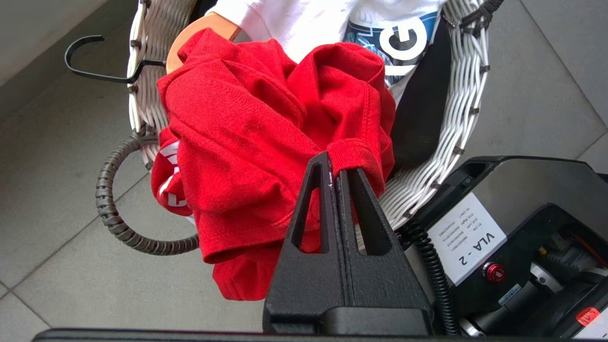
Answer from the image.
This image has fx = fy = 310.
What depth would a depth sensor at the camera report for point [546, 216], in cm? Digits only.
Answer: 45
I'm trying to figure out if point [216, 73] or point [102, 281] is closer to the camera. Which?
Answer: point [216, 73]
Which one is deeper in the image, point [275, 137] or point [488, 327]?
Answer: point [488, 327]
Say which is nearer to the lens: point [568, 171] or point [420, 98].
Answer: point [420, 98]
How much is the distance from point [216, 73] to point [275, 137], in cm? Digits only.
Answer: 6
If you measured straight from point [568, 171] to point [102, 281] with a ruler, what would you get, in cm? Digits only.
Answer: 86
